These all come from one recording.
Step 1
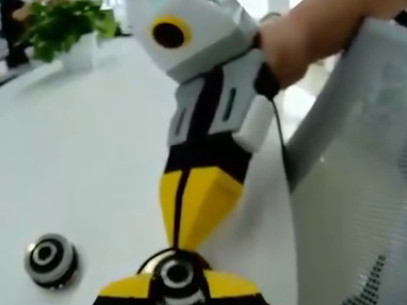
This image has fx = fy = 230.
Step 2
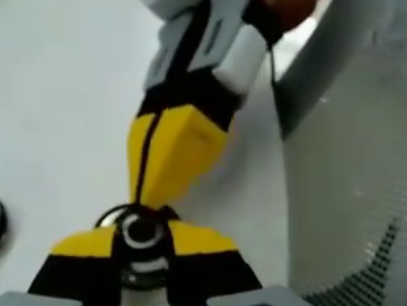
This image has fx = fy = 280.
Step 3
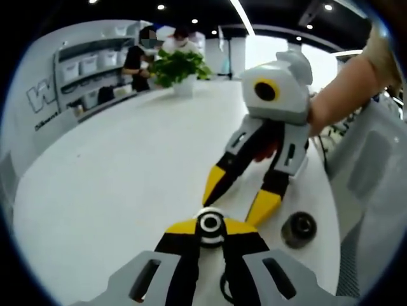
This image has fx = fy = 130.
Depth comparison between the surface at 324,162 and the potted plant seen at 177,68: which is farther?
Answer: potted plant seen at 177,68
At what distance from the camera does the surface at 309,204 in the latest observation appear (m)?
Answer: 0.143
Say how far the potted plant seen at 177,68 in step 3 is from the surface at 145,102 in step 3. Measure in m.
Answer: 0.272
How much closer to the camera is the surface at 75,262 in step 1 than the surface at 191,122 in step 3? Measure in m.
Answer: 0.247
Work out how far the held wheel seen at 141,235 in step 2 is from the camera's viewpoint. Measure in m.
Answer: 0.126
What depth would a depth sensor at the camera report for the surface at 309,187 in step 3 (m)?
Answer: 0.166
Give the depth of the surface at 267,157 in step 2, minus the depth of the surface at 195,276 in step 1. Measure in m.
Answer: 0.079
